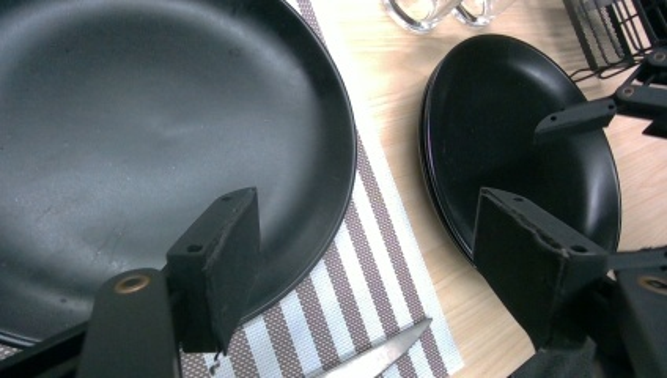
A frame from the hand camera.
> quick q: the striped placemat seen at (346,315) under 14 centimetres from the cam?
No
> Estimate depth: the black plate seen at (143,142). Give it in cm. A rough figure will do.
18 centimetres
> Say the depth of the table knife seen at (378,355). Give it in cm. A rough figure will do.
21 centimetres
> Can you tell me whether the spot at (145,32) or the spot at (551,311) is closer to the camera?
The spot at (551,311)
> From where this photo was taken, how far away is the spot at (642,93), in cm? A rough figure will do.
18 centimetres
> Looking from the camera, how much further away is the spot at (486,98) than the spot at (279,334), in cm? A rough figure will do.
10 centimetres
> distance the black plate seen at (143,142) and the striped placemat seen at (346,315)
Give it in cm. A rough figure will do.
15 centimetres
> How far does the camera sit from the spot at (324,298), in cm? A rough figure will do.
21 centimetres
